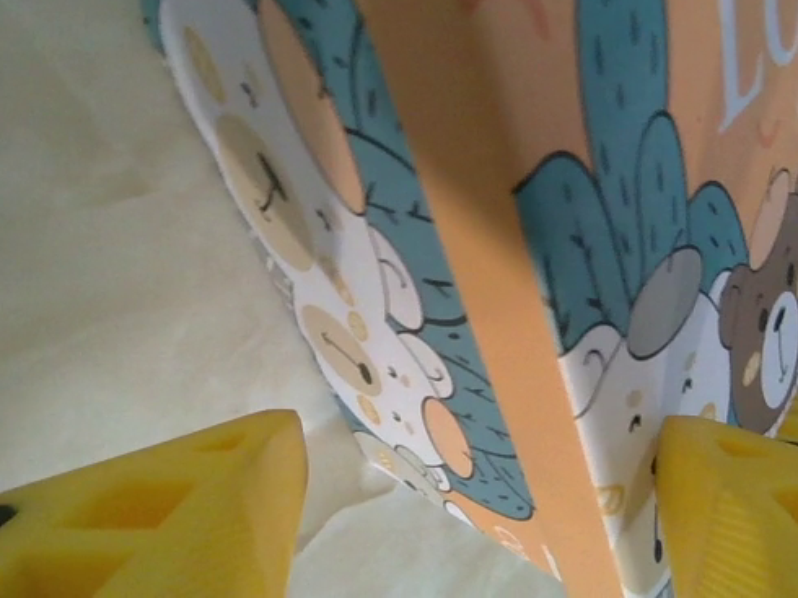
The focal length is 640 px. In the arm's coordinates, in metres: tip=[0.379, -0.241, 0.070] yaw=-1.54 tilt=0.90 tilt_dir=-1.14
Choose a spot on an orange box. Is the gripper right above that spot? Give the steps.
Orange box: at (538, 85)
Going straight down, the gripper lands at: (480, 446)
Offset right in the picture ≈ -0.016 m, ignoring height (the point only appears right of the landing spot because of the viewpoint)
Offset up in the picture ≈ 0.051 m
Picture right, in the arm's axes = (cos(yaw), sin(yaw)) = (cos(-1.54), sin(-1.54)) = (0.031, -1.000)
Picture up, in the arm's axes = (-sin(yaw), cos(yaw)) = (1.000, 0.031)
Move = offset right × picture right + offset up × picture up = -0.016 × (0.031, -1.000) + 0.051 × (1.000, 0.031) = (0.051, 0.018) m
Goal = tip + move = (0.379, -0.241) + (0.051, 0.018) = (0.430, -0.223) m
Length of the move = √(0.051² + 0.018²) = 0.054 m
Lined up (within 0.02 m)? 0.054 ≥ 0.02, so no
